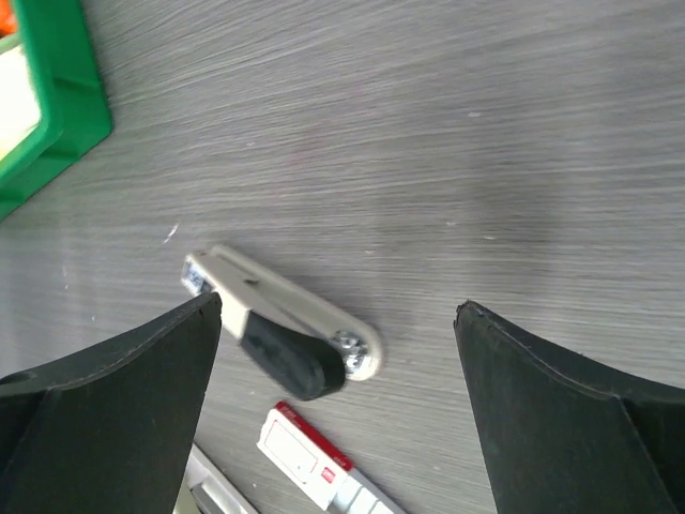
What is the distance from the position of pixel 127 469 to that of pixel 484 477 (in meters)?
0.208

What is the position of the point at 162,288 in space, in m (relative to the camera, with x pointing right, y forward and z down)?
(-0.158, 0.363, 0.028)

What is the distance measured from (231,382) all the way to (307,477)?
9.4 cm

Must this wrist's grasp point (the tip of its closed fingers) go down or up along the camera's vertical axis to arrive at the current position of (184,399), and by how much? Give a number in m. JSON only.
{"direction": "down", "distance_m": 0.022}

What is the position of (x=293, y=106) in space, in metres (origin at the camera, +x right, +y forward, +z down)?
(-0.033, 0.272, -0.097)

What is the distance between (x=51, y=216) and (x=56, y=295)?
87 mm

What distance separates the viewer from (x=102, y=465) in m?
0.077

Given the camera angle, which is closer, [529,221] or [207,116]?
[529,221]

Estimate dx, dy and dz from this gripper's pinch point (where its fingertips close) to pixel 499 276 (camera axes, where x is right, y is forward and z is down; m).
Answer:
(0.084, 0.068, -0.007)

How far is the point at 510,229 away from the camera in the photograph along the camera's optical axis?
0.697ft

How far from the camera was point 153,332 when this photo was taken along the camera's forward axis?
0.342ft

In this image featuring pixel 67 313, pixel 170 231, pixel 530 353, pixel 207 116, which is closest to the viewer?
pixel 530 353

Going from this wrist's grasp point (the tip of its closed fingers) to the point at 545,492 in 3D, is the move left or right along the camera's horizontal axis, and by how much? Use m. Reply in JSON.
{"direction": "right", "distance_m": 0.044}

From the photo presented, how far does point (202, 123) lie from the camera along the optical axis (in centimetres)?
31.6

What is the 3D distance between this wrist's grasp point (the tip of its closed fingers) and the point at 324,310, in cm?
12.9

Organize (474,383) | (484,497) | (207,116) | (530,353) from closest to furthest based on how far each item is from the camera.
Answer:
1. (530,353)
2. (474,383)
3. (484,497)
4. (207,116)

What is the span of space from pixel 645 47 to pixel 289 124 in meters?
0.192

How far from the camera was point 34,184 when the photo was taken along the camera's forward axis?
1.395 ft

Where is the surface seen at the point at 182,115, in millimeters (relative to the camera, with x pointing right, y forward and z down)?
(-127, 326, -111)

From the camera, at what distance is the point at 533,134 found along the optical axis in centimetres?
20.2

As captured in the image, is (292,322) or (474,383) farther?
(292,322)

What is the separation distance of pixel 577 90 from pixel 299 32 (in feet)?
0.549

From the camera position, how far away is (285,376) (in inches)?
8.82

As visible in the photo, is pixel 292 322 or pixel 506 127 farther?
pixel 292 322

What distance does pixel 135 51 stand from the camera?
34.6cm

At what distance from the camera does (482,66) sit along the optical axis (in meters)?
0.210

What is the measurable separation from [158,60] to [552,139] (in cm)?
30.0
